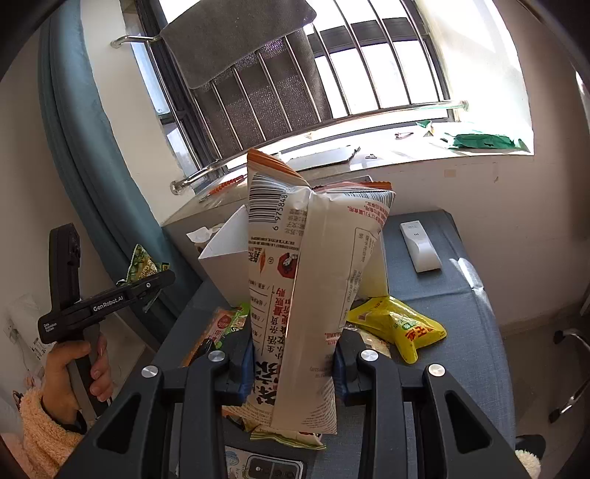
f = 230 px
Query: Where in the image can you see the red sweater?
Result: This image doesn't seem to have a red sweater in it.
Query: Find the white remote. Give the pixel, then the depth in m.
Result: (420, 247), 0.35 meters
Query: Point to a yellow bag.
Result: (398, 324)
Query: Find the depth of pixel (301, 140). No need to be exact.
Result: ~0.96 meters.
